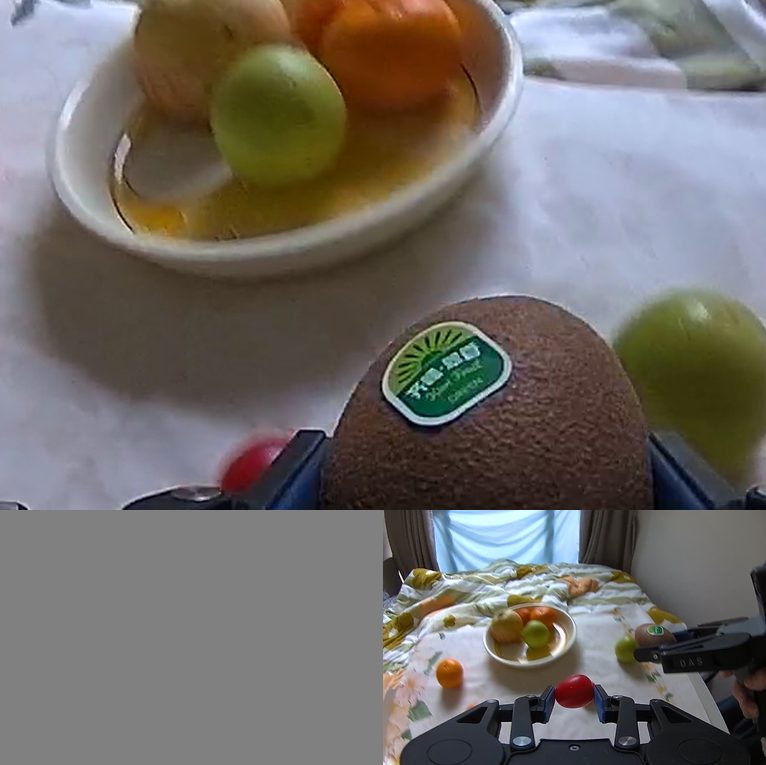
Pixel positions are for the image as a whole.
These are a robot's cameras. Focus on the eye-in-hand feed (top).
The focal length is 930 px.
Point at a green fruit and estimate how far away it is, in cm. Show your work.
Location: (277, 114)
Edge pixels: (278, 45), (278, 190)
Apparent size = 190 - 45 = 145 px
Physical size ≈ 5.5 cm
Distance from the camera = focal length × physical size / apparent size = 930 × 5.5 / 145 = 35.3 cm
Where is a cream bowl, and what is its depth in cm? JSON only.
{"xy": [271, 257], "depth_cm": 29.8}
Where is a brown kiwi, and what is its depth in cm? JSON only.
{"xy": [488, 474], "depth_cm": 11.2}
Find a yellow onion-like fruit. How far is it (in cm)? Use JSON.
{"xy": [209, 34], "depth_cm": 36.2}
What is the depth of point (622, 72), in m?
0.62
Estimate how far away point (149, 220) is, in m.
0.35
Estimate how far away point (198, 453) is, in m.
0.28
